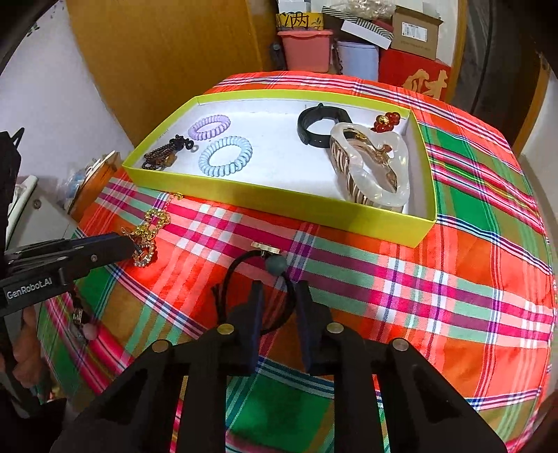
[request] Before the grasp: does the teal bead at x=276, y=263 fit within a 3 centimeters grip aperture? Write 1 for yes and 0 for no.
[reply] 1
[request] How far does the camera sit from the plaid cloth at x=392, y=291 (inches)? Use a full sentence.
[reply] In this image, the depth of the plaid cloth at x=392, y=291 is roughly 4.6 inches.
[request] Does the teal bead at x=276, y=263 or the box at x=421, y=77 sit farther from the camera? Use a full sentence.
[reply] Looking at the teal bead at x=276, y=263 and the box at x=421, y=77, the one further back is the box.
